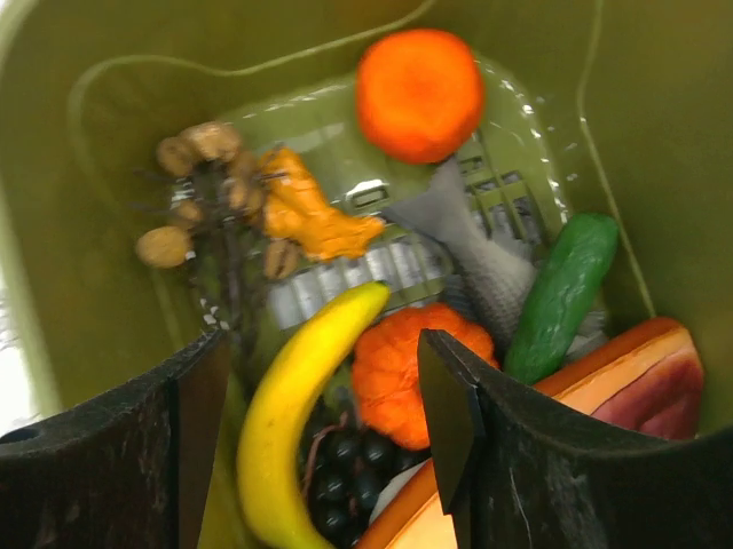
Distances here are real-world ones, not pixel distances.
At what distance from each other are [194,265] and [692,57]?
0.261 m

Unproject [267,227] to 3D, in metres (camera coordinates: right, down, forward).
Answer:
(-0.058, -0.028, 0.287)

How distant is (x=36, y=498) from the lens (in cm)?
5.3

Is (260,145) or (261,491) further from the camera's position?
(260,145)

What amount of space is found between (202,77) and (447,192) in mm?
150

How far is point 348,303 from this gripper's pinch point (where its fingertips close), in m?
0.124

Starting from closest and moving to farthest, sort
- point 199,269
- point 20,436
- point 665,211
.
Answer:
point 20,436
point 665,211
point 199,269

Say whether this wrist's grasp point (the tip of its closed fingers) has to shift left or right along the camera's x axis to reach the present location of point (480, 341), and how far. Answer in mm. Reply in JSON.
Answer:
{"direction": "right", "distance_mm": 72}

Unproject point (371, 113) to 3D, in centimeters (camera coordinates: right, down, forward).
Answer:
(0.2, -8.5, 26.2)

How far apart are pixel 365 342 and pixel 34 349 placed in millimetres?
155

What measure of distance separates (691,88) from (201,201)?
235mm

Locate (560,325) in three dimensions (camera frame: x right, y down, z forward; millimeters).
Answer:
(99, 26, 257)

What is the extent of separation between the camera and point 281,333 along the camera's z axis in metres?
0.304

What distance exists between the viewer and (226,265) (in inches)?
10.79

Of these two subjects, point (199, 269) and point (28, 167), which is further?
point (199, 269)

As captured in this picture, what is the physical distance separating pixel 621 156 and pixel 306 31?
17.5 centimetres

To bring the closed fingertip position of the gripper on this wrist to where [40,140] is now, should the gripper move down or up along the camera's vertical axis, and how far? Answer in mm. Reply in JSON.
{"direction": "up", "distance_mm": 71}

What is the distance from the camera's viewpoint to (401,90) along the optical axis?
259mm

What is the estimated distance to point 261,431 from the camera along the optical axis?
26.4cm

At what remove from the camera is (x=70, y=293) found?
7.17 inches

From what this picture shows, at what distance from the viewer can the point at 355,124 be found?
1.028ft

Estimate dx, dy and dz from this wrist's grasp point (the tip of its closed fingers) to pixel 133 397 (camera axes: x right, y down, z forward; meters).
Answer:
(-0.030, 0.003, -0.059)

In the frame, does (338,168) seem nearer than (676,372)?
No

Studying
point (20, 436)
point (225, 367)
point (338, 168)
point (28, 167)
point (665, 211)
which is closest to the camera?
point (20, 436)

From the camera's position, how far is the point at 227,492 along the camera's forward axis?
259 millimetres

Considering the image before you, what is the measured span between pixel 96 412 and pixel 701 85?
0.784ft

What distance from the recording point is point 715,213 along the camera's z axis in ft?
0.713
